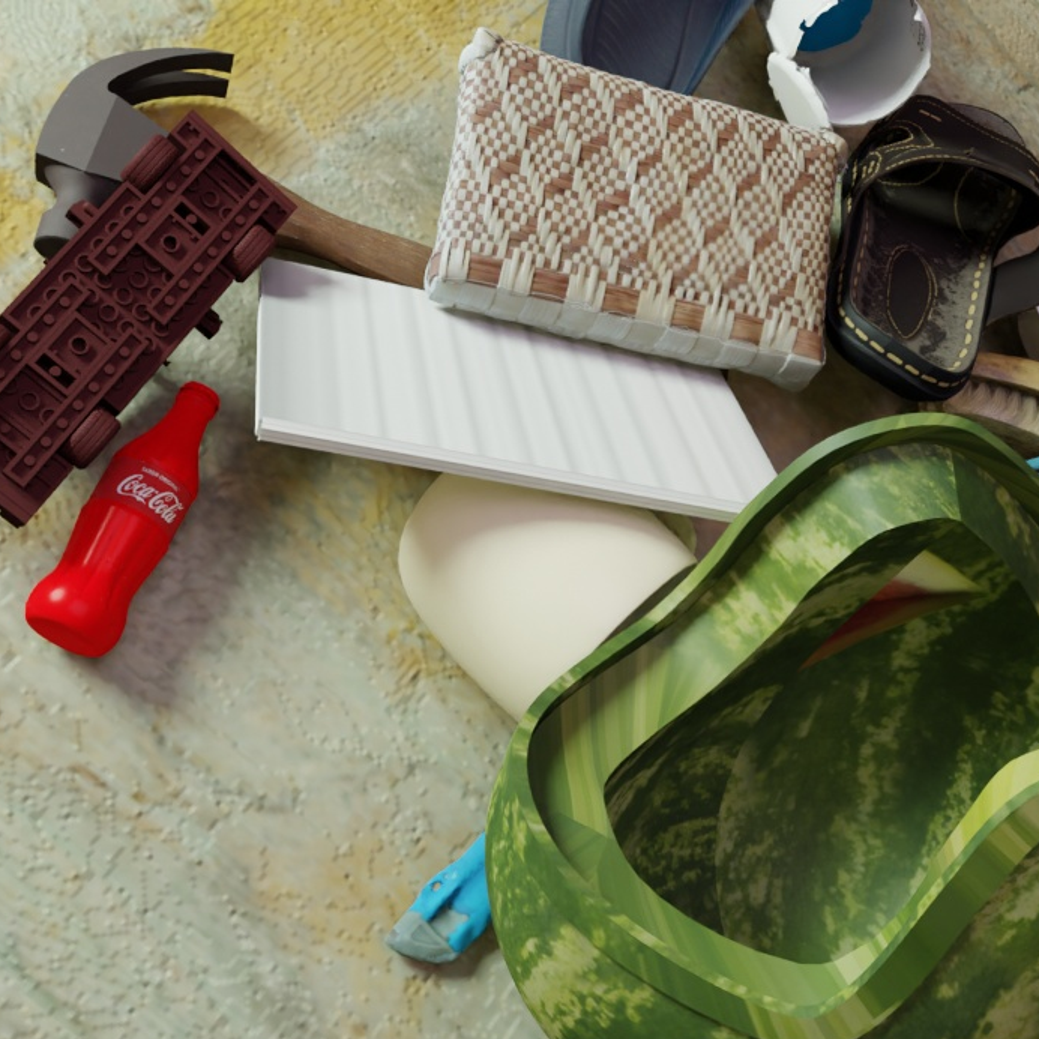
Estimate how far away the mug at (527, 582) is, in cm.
56.4
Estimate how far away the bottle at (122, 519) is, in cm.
54.3
